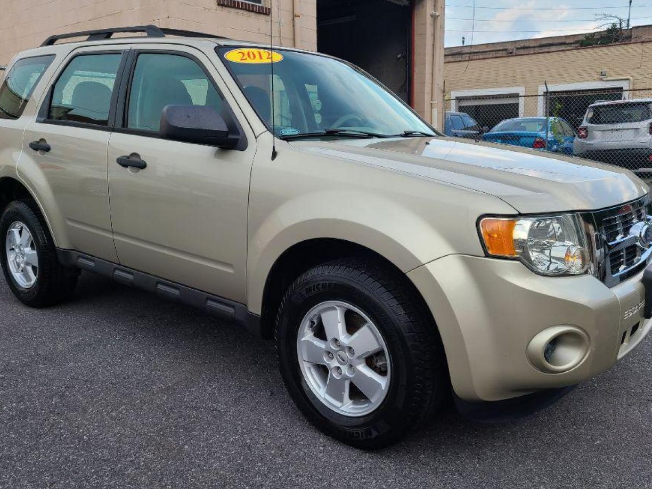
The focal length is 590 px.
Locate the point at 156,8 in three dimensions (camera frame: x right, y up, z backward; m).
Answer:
(-2.41, 3.36, -8.29)

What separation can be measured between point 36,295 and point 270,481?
8.59 ft

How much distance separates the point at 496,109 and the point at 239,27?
23406 millimetres

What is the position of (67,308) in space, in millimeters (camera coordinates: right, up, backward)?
(-1849, -460, -4216)

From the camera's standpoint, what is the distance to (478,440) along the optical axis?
258 cm

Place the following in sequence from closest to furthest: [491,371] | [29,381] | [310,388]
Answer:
[491,371] < [310,388] < [29,381]

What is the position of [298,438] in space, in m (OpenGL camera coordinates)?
(-0.12, -0.84, -2.58)

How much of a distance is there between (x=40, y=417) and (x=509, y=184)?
2301 mm

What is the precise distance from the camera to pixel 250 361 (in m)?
3.35

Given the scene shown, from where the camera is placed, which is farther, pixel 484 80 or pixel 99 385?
pixel 484 80

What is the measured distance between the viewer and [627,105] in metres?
11.7

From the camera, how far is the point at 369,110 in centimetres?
344

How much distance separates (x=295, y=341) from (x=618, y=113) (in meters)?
11.3

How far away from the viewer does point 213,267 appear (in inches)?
116

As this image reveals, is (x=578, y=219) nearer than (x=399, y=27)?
Yes

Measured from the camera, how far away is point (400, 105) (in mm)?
3800

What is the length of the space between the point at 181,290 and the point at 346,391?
3.76ft

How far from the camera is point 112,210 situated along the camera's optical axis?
3.40 meters

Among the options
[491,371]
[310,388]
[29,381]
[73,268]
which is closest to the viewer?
[491,371]

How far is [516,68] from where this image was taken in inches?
1146

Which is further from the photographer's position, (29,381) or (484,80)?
(484,80)

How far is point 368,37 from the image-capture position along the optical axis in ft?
49.2

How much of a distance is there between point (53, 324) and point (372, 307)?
257 centimetres
